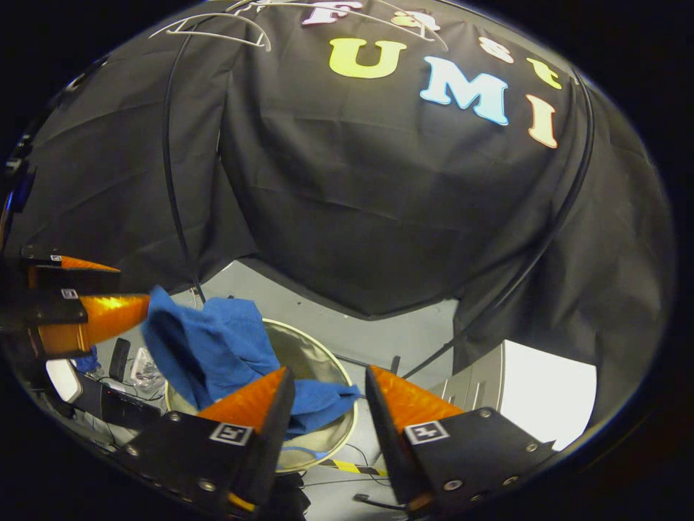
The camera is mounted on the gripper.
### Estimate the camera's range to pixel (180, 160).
Roughly 67.5 cm

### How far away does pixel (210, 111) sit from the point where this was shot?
Roughly 65.8 cm

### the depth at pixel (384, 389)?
Roughly 10.8 cm

